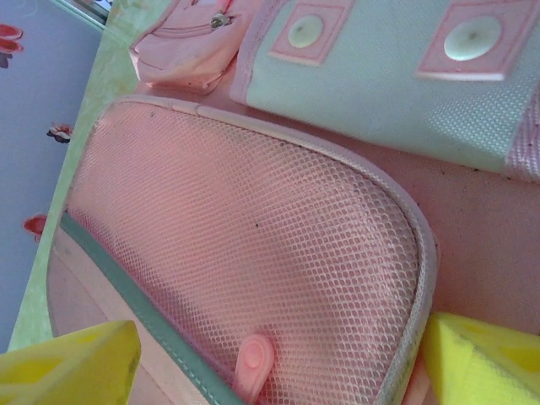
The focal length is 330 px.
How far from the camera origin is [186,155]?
0.154 metres

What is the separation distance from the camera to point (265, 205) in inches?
4.88

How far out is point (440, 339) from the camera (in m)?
0.082

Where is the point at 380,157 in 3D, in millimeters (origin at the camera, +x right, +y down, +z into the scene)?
(37, -16, 113)

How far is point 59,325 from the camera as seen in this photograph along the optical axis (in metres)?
0.201

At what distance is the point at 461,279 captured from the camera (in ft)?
0.306

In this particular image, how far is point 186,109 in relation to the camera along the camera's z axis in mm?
159

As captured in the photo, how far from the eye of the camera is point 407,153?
10.8 cm

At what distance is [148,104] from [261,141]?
8.8 cm

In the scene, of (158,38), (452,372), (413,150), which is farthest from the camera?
(158,38)

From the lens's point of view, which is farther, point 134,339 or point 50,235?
point 50,235

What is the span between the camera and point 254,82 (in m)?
0.138

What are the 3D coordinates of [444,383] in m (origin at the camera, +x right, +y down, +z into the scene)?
(0.043, 0.046, 0.082)

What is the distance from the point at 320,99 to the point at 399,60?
0.094ft

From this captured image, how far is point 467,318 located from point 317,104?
8.2 centimetres

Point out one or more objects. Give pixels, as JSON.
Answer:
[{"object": "mesh pocket", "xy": [253, 229]}]

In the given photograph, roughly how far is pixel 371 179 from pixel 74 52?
2.304 feet
